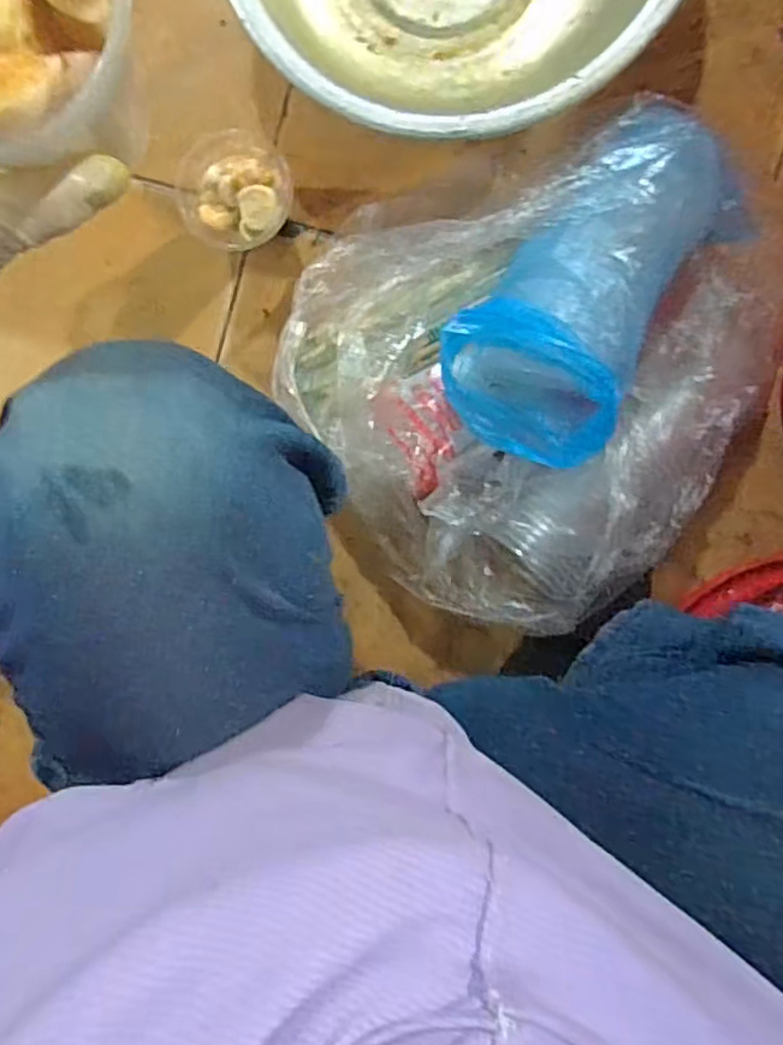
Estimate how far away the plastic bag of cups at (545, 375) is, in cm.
54.4
